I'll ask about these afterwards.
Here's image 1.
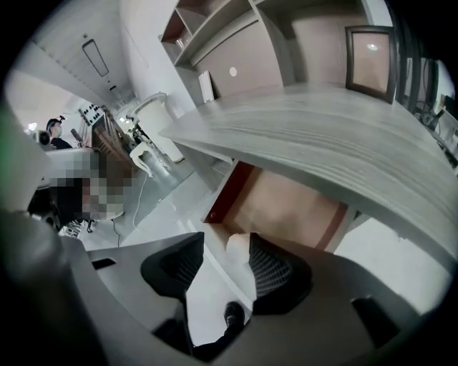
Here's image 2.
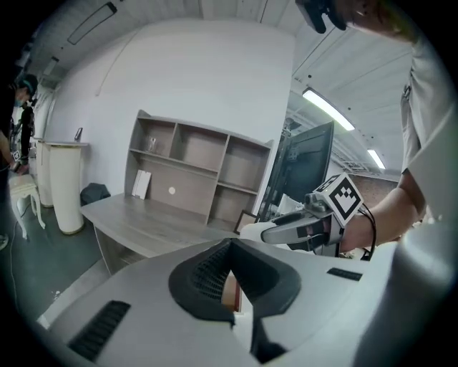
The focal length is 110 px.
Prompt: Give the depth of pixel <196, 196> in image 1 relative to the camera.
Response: 1.055 m

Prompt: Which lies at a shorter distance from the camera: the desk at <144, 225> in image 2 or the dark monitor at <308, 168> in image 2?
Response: The desk

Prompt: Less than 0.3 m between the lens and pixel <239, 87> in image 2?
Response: Nope

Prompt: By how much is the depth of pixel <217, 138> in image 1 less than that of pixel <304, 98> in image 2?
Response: 1.403 m

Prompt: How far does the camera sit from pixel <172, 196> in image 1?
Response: 0.906 m

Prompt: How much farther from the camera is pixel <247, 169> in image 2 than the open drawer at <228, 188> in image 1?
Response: 0.539 m

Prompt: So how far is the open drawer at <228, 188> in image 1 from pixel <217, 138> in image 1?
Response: 0.107 m

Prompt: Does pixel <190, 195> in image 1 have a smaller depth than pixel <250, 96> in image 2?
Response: Nope

